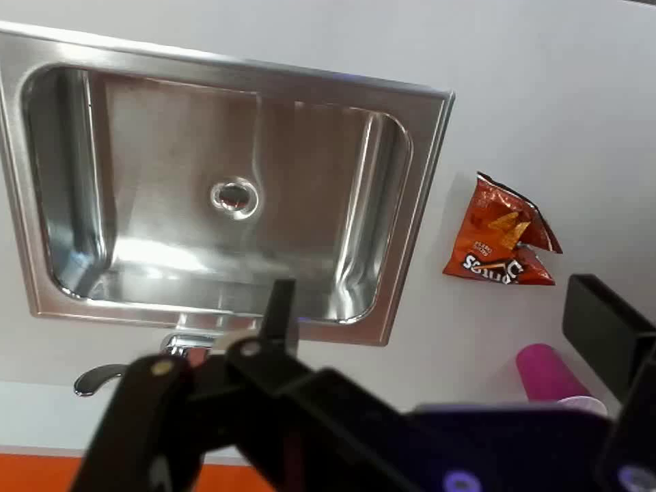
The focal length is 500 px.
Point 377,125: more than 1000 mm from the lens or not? no
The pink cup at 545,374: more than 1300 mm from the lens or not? no
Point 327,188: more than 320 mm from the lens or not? yes
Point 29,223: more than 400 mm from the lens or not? yes
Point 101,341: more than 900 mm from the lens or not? no
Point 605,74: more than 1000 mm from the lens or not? no
